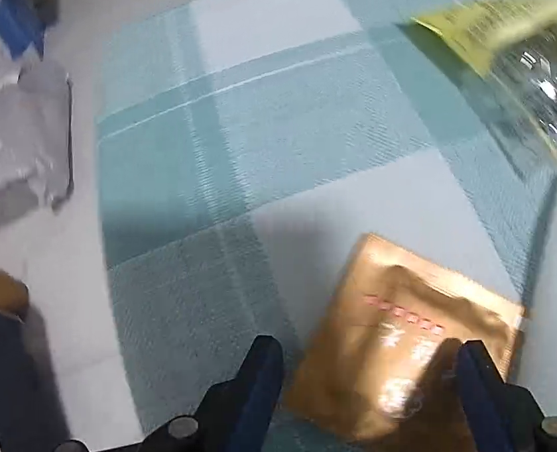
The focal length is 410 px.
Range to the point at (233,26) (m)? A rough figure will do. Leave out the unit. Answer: 0.18
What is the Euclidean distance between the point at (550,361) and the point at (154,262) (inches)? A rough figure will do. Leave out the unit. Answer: 5
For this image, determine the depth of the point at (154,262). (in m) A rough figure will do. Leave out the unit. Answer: 0.14
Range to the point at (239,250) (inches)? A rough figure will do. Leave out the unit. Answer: 5
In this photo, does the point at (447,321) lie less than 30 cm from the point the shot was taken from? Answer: yes
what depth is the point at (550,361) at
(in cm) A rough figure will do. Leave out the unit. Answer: 11
